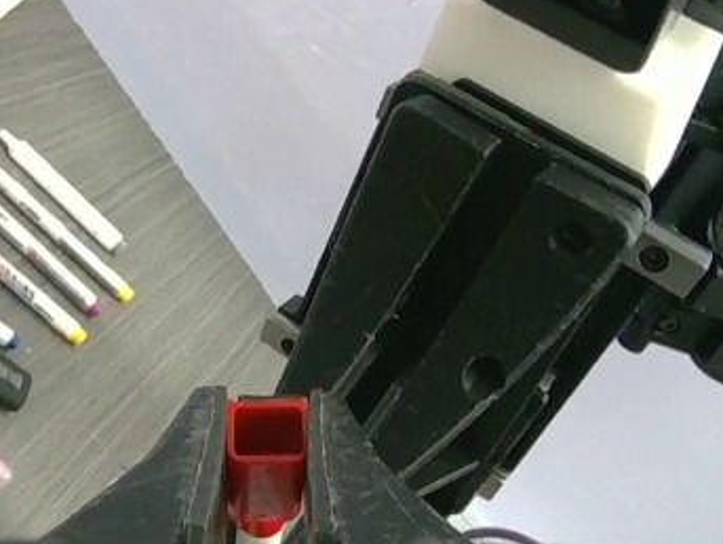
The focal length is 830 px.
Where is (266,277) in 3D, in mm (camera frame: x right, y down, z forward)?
(-85, 5, 735)

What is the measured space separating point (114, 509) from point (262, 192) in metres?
0.636

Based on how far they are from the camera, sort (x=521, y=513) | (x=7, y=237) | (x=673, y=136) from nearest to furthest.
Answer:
(x=673, y=136) < (x=7, y=237) < (x=521, y=513)

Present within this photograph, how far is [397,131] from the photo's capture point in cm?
17.6

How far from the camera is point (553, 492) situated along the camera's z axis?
0.767 m

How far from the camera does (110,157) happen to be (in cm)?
58.5

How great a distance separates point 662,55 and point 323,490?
12.5 cm

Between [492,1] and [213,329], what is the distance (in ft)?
1.435

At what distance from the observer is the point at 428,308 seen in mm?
190

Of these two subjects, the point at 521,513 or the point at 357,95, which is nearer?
the point at 357,95

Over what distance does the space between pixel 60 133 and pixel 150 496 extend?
506mm

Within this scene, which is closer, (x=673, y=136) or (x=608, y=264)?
(x=608, y=264)

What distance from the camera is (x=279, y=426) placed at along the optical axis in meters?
0.134

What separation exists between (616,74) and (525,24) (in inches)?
0.85

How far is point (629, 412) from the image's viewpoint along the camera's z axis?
724 millimetres

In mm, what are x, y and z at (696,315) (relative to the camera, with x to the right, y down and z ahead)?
(100, 13, 261)

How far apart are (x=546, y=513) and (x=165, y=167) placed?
0.466 m

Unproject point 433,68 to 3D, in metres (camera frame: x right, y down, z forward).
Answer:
(0.016, -0.047, 0.196)

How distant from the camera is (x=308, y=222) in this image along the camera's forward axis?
711mm

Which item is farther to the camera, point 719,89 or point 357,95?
point 357,95

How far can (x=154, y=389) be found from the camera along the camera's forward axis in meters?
0.502

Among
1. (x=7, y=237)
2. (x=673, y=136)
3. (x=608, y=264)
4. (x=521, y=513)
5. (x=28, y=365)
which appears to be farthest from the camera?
(x=521, y=513)

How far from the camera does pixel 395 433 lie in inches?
6.92
